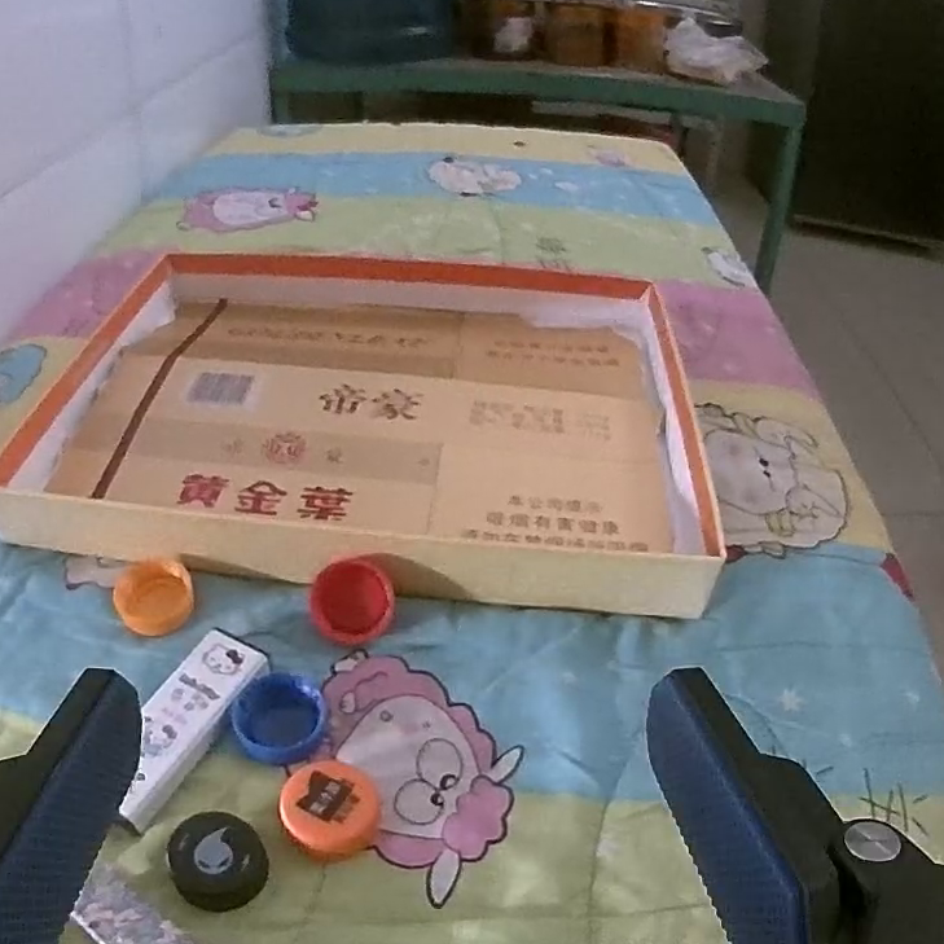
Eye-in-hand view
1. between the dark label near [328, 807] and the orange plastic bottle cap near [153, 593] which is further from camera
the orange plastic bottle cap
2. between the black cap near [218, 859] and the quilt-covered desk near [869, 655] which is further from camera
the quilt-covered desk
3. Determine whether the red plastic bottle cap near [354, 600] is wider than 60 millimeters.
no
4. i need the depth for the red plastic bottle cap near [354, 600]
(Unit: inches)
11.3 inches
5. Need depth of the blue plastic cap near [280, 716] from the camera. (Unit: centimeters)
25.6 centimeters
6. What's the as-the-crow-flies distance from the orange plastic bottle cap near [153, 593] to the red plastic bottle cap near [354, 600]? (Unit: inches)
3.1 inches
